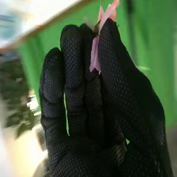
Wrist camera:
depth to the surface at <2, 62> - 244cm
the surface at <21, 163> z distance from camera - 261cm
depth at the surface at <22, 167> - 262cm
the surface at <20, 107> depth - 260cm
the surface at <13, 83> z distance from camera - 250cm
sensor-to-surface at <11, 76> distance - 248cm
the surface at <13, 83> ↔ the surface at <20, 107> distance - 43cm
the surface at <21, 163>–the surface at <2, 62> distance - 171cm
